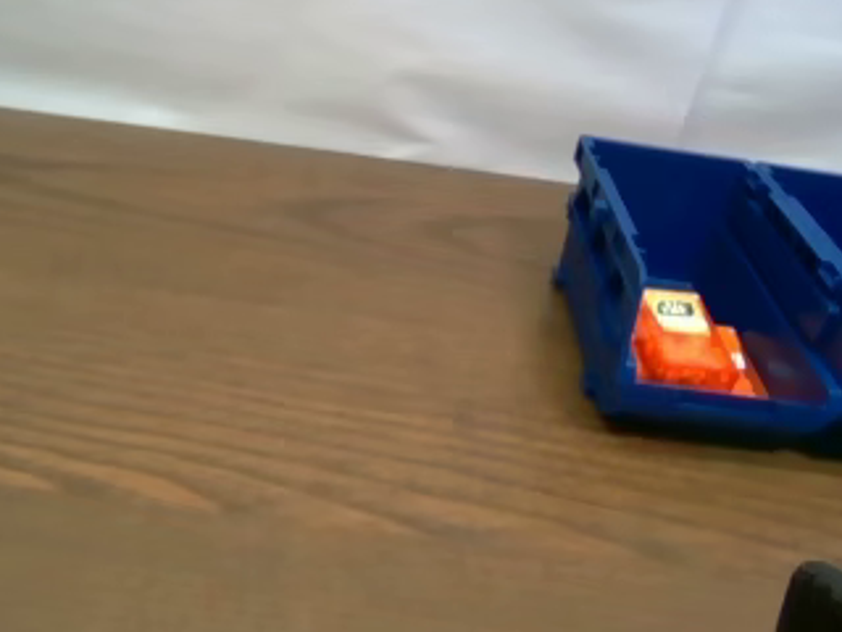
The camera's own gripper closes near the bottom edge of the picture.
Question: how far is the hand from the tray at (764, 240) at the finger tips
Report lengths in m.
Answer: 0.394 m

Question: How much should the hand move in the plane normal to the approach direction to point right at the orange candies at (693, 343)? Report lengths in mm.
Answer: right: 140 mm / down: 120 mm

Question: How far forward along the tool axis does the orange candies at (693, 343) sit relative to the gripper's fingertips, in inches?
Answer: 11.0 in

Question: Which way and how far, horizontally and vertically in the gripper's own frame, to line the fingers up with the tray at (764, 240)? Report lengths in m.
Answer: right: 0.186 m / down: 0.091 m

